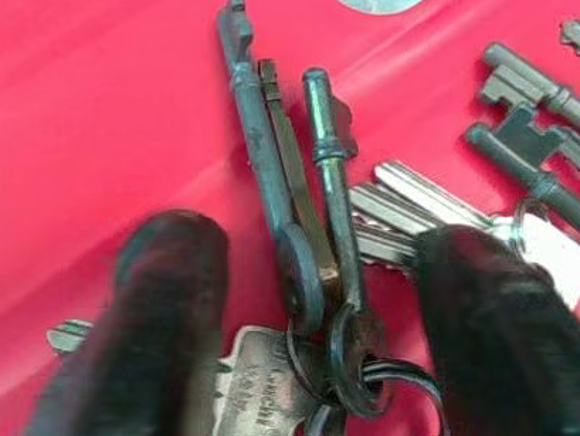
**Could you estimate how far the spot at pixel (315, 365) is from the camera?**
3.9 inches.

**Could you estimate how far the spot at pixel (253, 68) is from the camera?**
4.4 inches.

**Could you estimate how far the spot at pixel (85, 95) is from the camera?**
4.4 inches.

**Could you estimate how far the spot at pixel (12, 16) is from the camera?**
4.4 inches.

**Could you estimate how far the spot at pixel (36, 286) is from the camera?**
4.0 inches.

